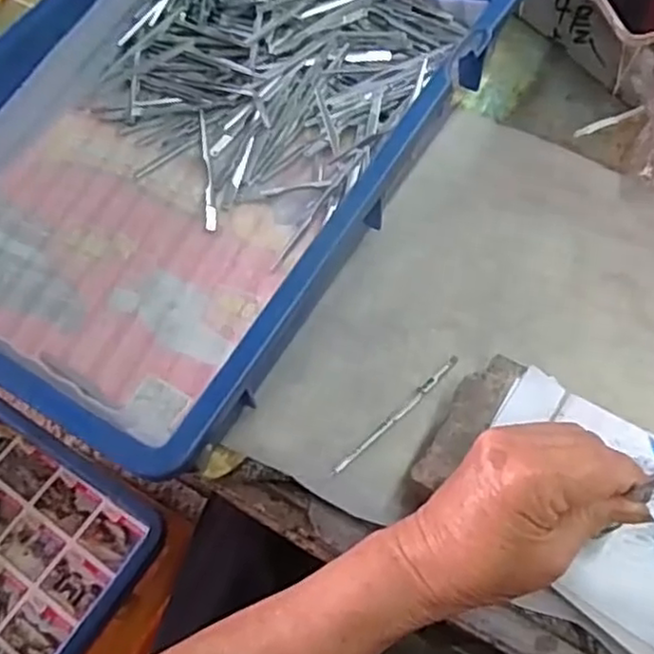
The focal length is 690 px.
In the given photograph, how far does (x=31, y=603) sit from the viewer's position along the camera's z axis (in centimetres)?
64.4

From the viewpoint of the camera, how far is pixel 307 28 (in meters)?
0.52

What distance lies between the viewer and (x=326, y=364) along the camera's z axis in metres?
0.43

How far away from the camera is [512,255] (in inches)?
17.90

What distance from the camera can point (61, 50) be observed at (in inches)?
19.53

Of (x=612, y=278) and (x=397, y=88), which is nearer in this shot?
(x=612, y=278)

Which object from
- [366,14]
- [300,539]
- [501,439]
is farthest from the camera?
[366,14]

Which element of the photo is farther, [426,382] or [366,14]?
[366,14]

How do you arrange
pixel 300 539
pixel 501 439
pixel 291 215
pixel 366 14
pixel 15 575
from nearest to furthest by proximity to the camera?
pixel 501 439
pixel 300 539
pixel 291 215
pixel 366 14
pixel 15 575

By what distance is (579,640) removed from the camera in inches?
13.91

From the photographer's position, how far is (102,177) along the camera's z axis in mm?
498

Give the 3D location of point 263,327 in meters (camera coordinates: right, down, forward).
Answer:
(-0.032, 0.000, 0.370)

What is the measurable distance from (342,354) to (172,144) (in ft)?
0.69

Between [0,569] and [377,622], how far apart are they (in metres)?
0.50

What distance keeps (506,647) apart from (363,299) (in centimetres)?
21.9

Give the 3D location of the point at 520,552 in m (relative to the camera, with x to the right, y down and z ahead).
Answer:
(0.080, 0.093, 0.281)

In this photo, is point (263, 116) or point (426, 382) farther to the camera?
point (263, 116)

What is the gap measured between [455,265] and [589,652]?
0.24 metres

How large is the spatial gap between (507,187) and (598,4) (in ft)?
0.46

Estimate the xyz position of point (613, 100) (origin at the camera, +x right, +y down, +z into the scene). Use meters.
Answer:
(0.219, -0.173, 0.508)

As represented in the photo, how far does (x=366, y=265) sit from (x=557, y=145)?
0.572ft

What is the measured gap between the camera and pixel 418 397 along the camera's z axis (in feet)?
1.38

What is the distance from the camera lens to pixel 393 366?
0.43 m
